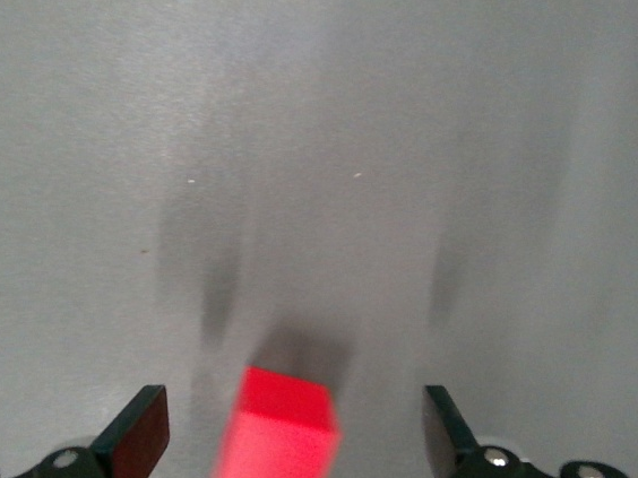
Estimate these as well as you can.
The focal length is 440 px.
Input: From the camera's viewpoint, is the red cube at (276, 440) closer in than the spot at (206, 373)?
[A] No [B] Yes
Output: B
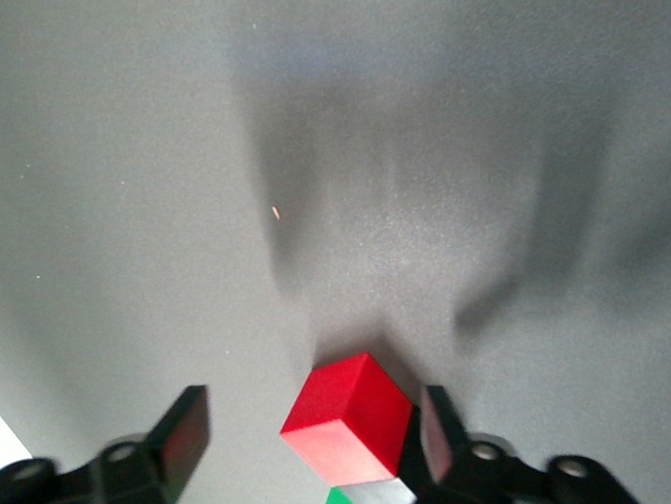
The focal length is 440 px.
Input: From the camera's viewpoint, is the red cube at (347, 420) closer in than the spot at (441, 113)?
[A] Yes [B] No
Output: B
